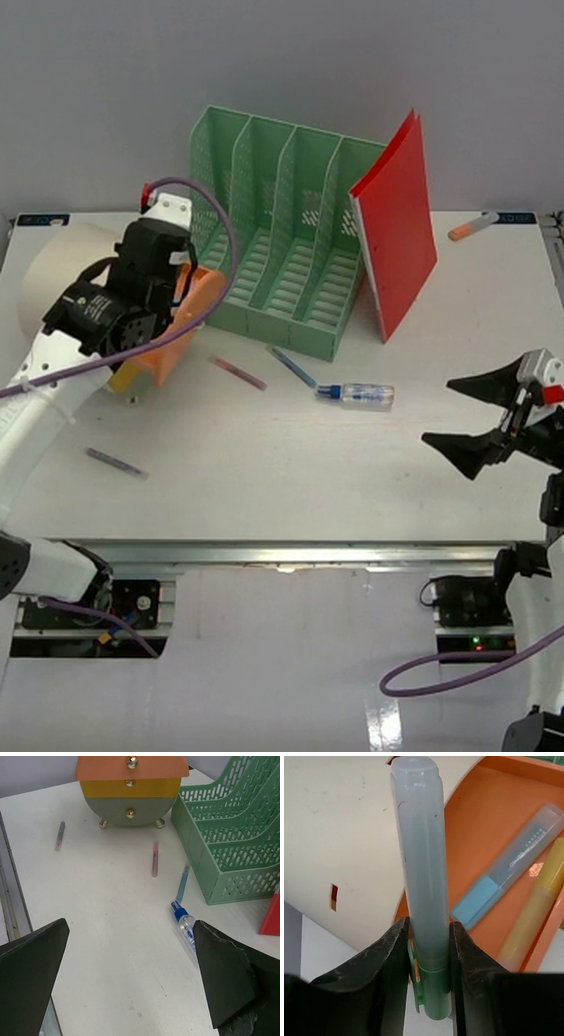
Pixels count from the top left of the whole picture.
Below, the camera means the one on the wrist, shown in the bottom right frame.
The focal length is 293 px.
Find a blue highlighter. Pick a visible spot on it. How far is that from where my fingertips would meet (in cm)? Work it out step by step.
Where the fingertips would meet: at (431, 927), depth ≈ 14.9 cm
Blue highlighter: at (507, 872), depth ≈ 22.3 cm
Ahead = object depth - fingertip depth = 22.3 - 14.9 = 7.4 cm
Right of the fingertips ≈ 5.5 cm
Down from the fingertips ≈ -3.3 cm
Distance = √(ahead² + right² + down²) = √(7.4² + 5.5² + (-3.3)²) = 9.8 cm
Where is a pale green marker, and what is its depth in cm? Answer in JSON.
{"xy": [421, 846], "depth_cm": 9.7}
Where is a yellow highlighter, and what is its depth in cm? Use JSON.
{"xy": [540, 902], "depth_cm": 20.1}
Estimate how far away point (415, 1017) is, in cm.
44.5
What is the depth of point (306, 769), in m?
0.226
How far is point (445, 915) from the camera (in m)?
0.116
